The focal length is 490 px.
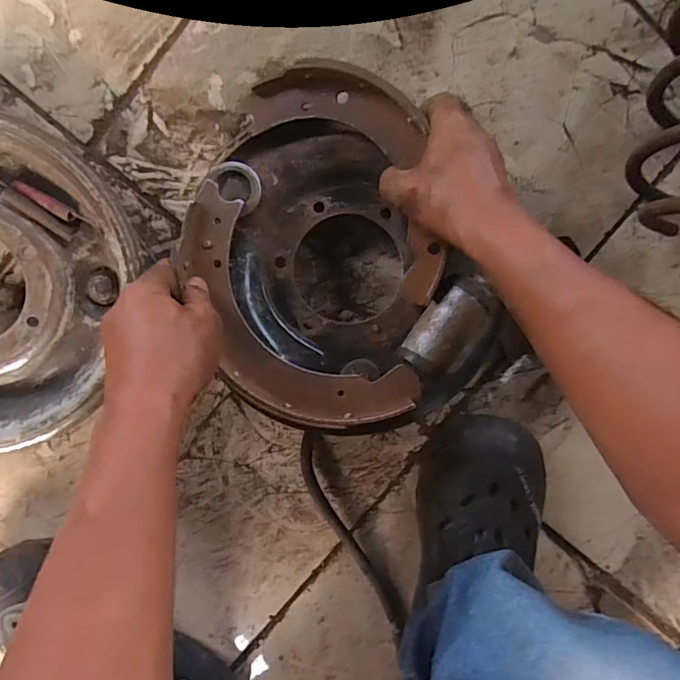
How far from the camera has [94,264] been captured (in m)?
0.419

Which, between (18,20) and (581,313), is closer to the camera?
(581,313)

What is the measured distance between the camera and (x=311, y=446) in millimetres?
468

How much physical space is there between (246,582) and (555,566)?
0.318 metres

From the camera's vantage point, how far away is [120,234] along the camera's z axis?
40.0cm

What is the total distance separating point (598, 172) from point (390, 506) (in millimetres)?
373

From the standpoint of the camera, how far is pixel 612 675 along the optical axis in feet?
0.660

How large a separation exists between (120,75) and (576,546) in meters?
0.622

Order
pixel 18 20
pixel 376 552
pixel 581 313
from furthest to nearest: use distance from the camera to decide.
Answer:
pixel 376 552 > pixel 18 20 > pixel 581 313

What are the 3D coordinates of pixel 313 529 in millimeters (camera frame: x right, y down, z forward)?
(-26, 189, 491)

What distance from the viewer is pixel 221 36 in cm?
41.6

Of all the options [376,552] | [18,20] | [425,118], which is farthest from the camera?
[376,552]

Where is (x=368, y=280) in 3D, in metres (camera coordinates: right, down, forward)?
(0.026, -0.055, 0.456)

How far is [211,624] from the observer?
50.6 cm

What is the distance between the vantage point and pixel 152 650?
23.6cm

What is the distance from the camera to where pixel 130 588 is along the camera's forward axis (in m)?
0.239

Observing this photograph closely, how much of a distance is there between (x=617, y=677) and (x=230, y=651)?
42.2 centimetres

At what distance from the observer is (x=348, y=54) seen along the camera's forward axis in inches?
16.60

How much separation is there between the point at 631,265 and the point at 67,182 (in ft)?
1.624

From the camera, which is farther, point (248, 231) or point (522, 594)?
point (248, 231)

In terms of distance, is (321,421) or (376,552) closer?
(321,421)

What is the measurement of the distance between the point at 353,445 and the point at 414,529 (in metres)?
0.111

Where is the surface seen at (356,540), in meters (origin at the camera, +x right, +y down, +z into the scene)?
(0.017, 0.201, 0.495)
